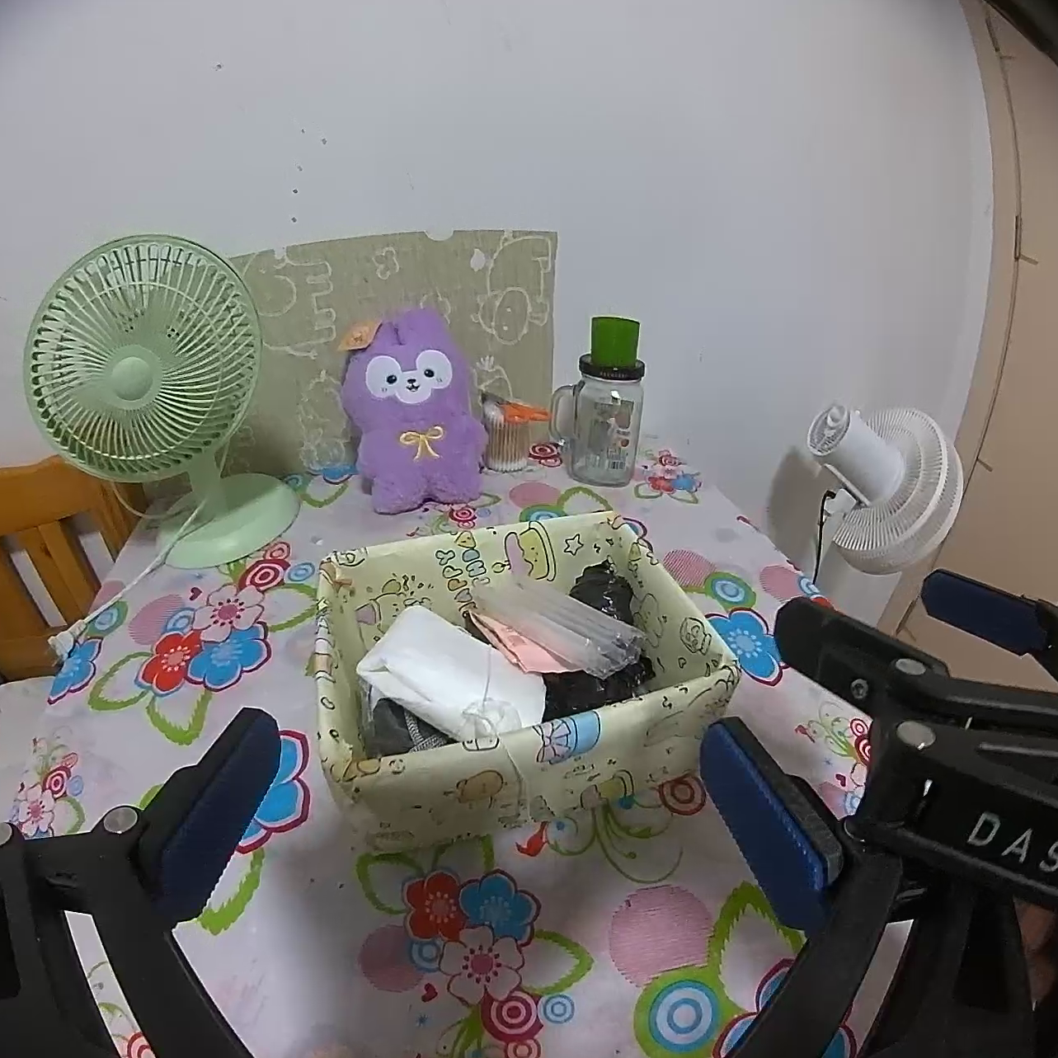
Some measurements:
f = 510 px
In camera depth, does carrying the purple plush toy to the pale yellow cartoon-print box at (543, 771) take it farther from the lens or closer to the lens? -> closer
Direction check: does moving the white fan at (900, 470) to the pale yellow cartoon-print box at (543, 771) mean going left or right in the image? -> left
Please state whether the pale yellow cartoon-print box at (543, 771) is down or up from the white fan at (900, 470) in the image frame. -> down
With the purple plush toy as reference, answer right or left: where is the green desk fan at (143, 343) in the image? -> left
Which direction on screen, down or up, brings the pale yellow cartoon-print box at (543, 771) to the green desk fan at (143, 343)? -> up
